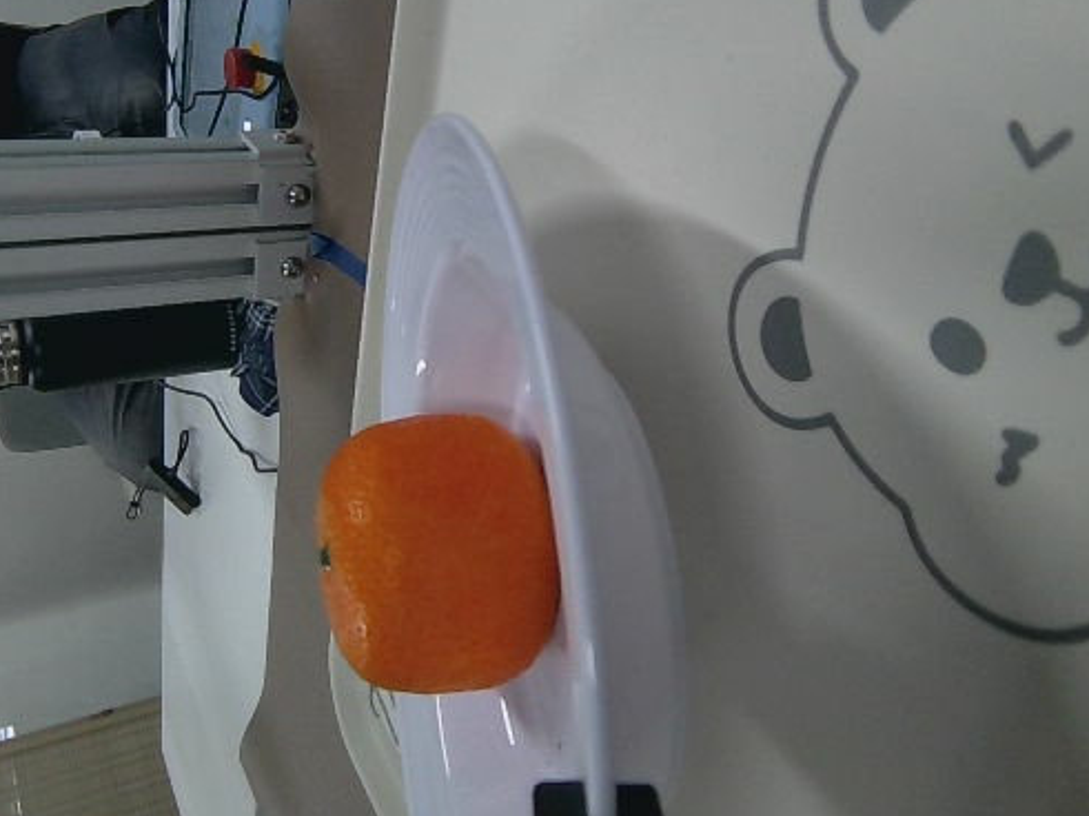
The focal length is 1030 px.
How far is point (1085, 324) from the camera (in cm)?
15.2
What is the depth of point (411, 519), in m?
0.204
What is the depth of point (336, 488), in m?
0.217
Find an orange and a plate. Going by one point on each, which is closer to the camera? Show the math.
Orange: at (431, 515), depth ≈ 20.5 cm
Plate: at (475, 342), depth ≈ 27.1 cm
Depths: 20.5 < 27.1
Closer to the camera: orange
